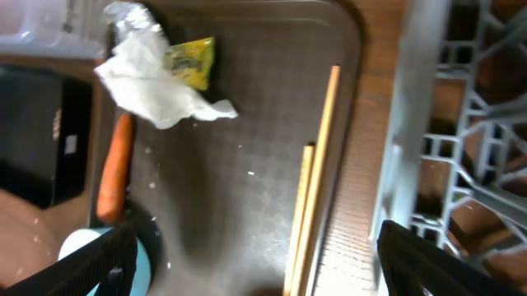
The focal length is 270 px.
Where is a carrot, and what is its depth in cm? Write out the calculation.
Location: (116, 168)
Opposite edges: (108, 222), (123, 113)
Size in the image = √((123 − 108)² + (222 − 113)²) = 110 px
Real size ≈ 13.6 cm
Depth = focal length × real size / size in the image = 270 × 13.6 / 110 = 33.4 cm
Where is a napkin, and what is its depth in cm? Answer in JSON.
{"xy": [152, 78], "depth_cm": 27.0}
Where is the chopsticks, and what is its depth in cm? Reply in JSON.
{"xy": [317, 173], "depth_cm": 23.7}
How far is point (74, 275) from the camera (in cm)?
6.7
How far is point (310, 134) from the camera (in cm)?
24.3
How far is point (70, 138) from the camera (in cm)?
34.4
